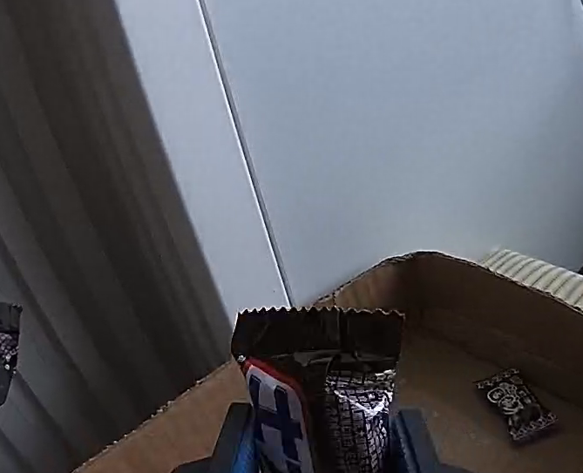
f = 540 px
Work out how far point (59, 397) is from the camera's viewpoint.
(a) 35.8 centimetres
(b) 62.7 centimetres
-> (a)
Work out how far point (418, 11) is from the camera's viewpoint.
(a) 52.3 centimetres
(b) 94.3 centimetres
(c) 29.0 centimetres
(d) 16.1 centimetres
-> (c)
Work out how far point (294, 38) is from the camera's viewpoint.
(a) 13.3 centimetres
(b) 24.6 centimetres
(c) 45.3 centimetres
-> (b)
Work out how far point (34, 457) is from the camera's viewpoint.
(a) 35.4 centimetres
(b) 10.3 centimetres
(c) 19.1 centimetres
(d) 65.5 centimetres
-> (a)
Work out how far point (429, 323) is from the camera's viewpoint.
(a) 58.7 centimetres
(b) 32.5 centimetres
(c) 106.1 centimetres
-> (b)
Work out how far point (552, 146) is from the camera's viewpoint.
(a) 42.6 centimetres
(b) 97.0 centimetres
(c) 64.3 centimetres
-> (a)
